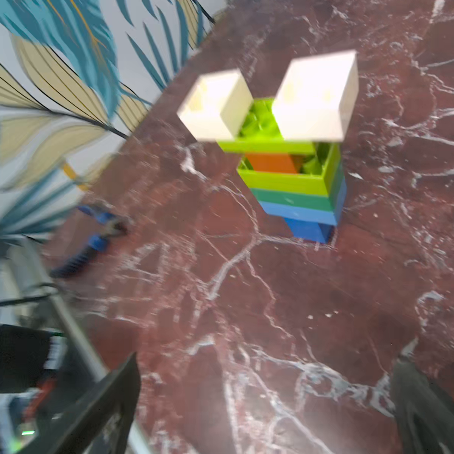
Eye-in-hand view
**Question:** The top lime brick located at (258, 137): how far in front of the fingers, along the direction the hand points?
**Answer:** Around 91mm forward.

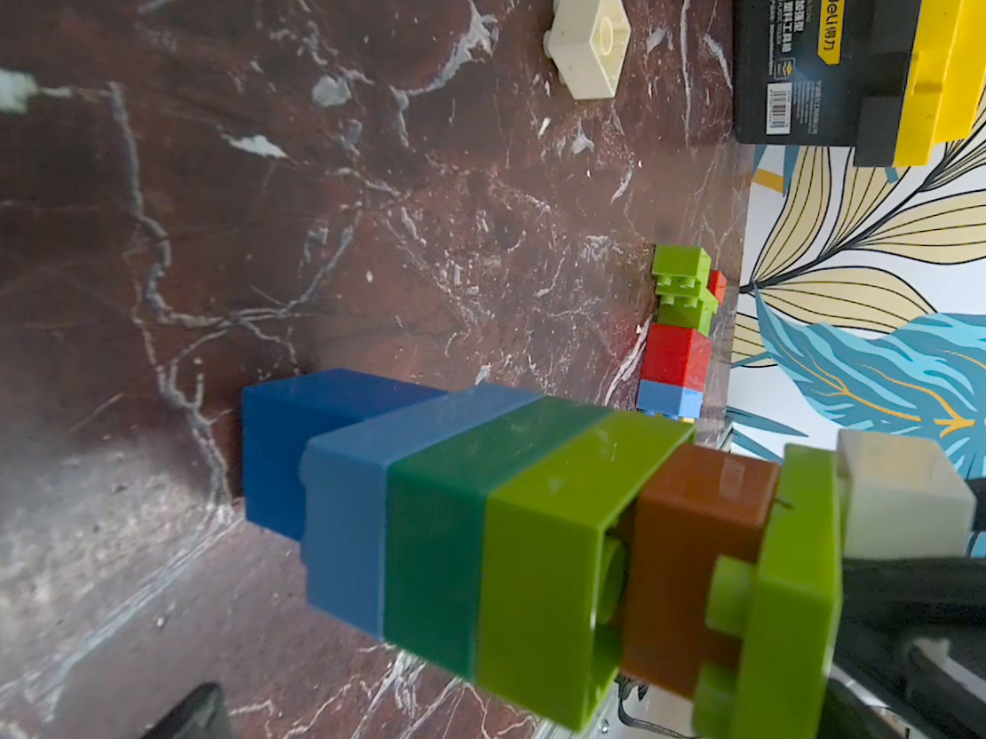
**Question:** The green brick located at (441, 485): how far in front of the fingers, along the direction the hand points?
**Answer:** Around 16mm forward.

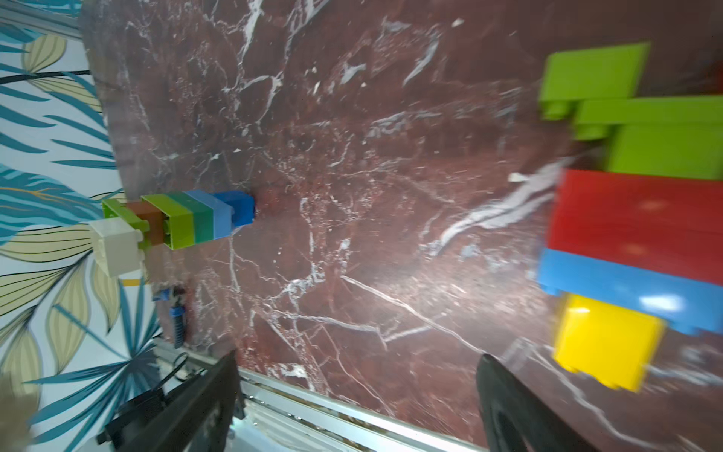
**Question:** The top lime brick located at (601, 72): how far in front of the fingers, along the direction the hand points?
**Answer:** Around 65mm forward.

